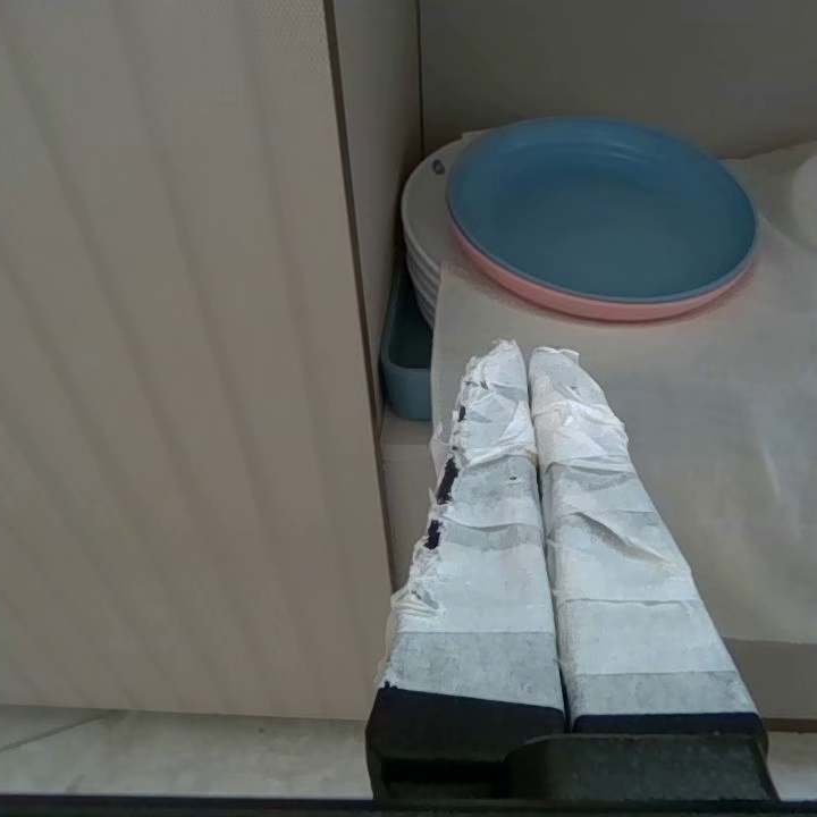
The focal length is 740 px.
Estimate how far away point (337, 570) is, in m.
0.476
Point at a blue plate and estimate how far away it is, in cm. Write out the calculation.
Location: (601, 208)
Opposite edges: (451, 178), (754, 239)
Apparent span = √((754 - 451)² + (239 - 178)²) = 309 px
Actual span ≈ 18.7 cm
Distance from the camera = focal length · actual span / apparent span = 740 · 18.7 / 309 = 44.8 cm
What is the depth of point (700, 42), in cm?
59.0
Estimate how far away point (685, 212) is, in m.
0.474
